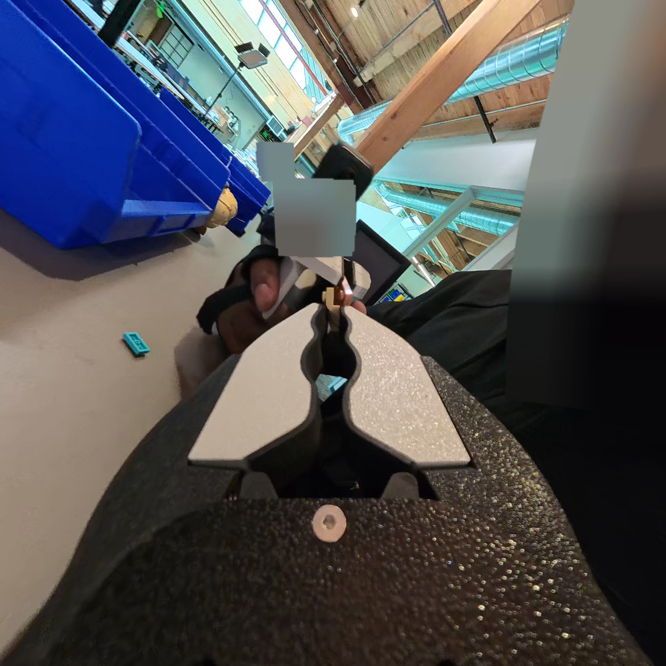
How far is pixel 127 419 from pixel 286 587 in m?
0.14

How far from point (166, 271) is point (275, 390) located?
253mm

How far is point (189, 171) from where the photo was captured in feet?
1.13

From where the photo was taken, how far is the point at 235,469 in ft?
0.20

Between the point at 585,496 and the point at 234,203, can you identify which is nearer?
the point at 585,496

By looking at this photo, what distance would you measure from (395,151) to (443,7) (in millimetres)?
2505

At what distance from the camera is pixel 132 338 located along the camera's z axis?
0.18 meters

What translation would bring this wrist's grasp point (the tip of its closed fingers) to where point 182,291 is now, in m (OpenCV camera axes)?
(-0.145, -0.029, 0.128)

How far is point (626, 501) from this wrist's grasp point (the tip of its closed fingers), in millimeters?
190

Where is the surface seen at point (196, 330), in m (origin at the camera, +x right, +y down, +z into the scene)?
(-0.119, -0.002, 0.244)

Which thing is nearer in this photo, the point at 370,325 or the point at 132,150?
the point at 370,325

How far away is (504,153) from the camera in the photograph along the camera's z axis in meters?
2.80

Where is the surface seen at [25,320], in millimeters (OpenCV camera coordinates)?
(-154, -6, 140)

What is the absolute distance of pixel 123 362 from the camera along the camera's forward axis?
6.51 inches

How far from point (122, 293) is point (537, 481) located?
10.01 inches

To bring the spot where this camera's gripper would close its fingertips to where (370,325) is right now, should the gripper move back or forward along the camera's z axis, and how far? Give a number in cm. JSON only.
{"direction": "back", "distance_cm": 3.3}

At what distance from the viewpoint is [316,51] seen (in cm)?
467.9

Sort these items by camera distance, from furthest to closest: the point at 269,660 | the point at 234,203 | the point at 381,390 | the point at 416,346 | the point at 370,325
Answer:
the point at 234,203 > the point at 416,346 > the point at 370,325 > the point at 381,390 > the point at 269,660

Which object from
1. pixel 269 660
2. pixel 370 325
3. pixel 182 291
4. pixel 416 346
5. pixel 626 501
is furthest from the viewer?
pixel 416 346

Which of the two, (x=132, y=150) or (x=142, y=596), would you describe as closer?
(x=142, y=596)

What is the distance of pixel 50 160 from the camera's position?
0.531 feet

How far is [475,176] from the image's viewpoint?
296.6cm

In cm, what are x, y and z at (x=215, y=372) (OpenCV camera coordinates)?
(-3.7, 1.2, 8.7)

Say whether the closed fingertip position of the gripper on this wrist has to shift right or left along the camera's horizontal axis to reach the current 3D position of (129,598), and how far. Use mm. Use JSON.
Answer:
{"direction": "left", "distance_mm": 29}

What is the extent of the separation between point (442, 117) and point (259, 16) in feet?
12.79

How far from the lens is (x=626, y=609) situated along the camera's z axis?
5.17 inches
